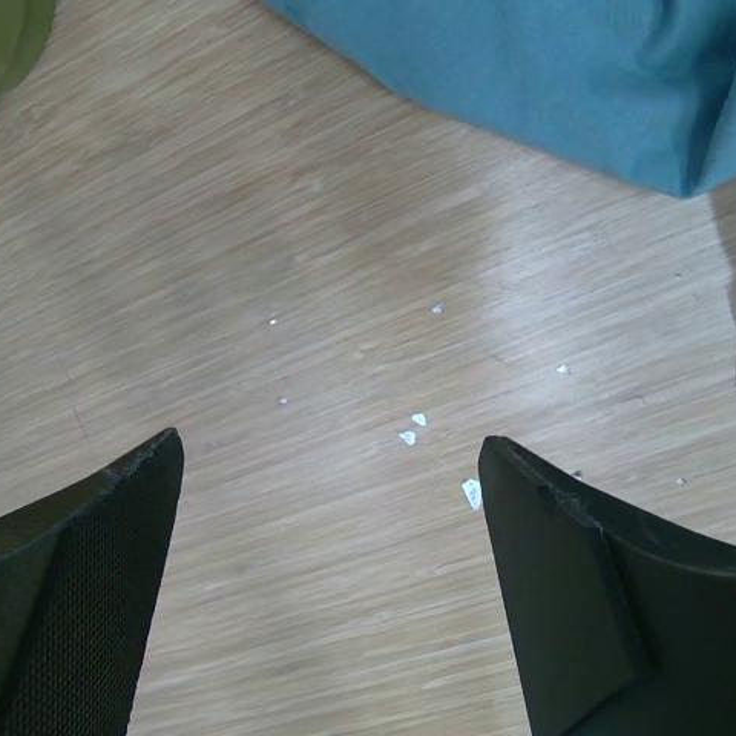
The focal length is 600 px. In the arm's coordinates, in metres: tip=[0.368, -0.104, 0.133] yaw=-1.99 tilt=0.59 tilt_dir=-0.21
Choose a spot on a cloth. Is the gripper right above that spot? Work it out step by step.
Cloth: at (670, 95)
Where the gripper would land: (377, 332)
Offset right in the image ≈ 0.101 m
Offset up in the image ≈ 0.091 m
Image right, in the arm's axes = (cos(yaw), sin(yaw)) = (cos(-1.99), sin(-1.99)) = (-0.407, -0.913)
Image up, in the arm's axes = (-sin(yaw), cos(yaw)) = (0.913, -0.407)
Move = offset right · image right + offset up · image up = 0.101 · (-0.407, -0.913) + 0.091 · (0.913, -0.407) = (0.042, -0.129) m
Target = tip + move = (0.368, -0.104) + (0.042, -0.129) = (0.410, -0.233) m
Length of the move = √(0.042² + (-0.129)²) = 0.136 m
Lined up (within 0.02 m)? 0.136 ≥ 0.02, so no
